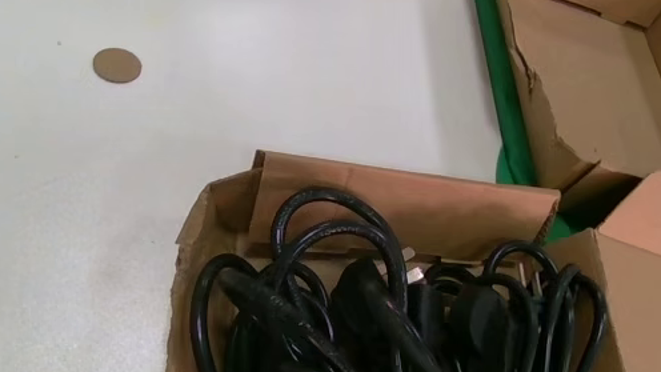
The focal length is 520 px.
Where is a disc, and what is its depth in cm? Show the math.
Pixel: (117, 66)
Edge pixels: (92, 66), (141, 66)
Size in pixels = 141 - 92 = 49 px
Actual size ≈ 2.7 cm
Distance from the camera = focal length × actual size / size in pixels = 520 × 2.7 / 49 = 28.7 cm
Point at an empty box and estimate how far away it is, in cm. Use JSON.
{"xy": [609, 78], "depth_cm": 45.4}
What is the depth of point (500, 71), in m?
0.398
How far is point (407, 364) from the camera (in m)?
0.163
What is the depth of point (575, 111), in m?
0.418
